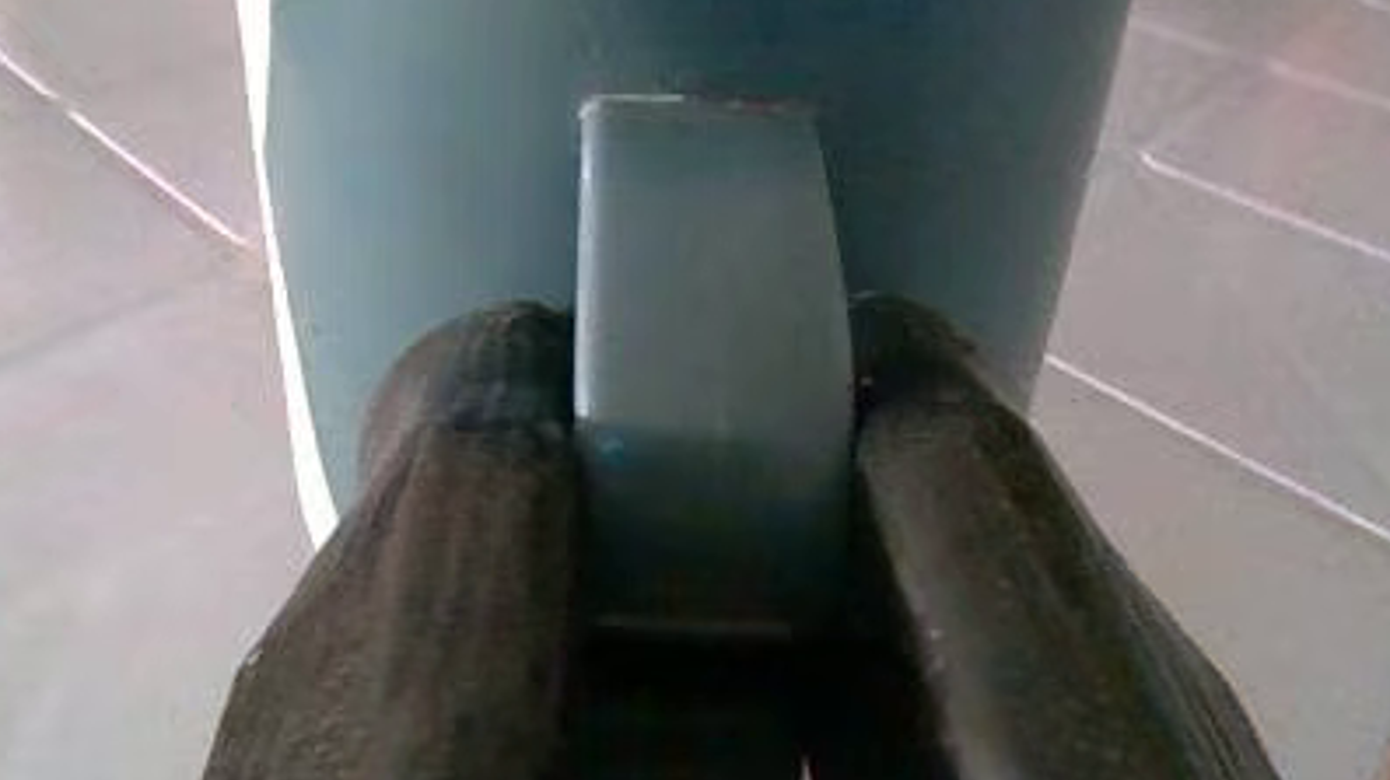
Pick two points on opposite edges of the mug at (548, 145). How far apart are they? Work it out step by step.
True size ~ 7.1 cm
Edge pixels: (249, 106), (1075, 215)
Apparent size = sqrt((1075 - 249)**2 + (215 - 106)**2) = 833 px
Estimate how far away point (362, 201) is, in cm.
10.9
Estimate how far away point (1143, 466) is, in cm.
24.0
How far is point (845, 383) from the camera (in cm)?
7.4
